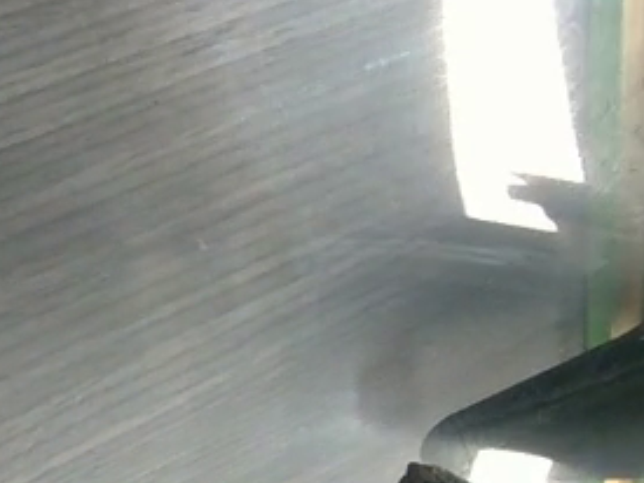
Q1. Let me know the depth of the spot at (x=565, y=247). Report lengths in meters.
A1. 0.231

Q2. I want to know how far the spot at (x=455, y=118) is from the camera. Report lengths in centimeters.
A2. 19.2

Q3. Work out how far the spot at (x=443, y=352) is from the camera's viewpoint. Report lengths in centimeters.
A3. 22.4

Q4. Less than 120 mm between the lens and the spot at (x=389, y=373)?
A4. No

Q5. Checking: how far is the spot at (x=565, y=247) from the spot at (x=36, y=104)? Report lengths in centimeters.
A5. 13.1

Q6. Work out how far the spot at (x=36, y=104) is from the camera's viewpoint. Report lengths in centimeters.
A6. 13.9

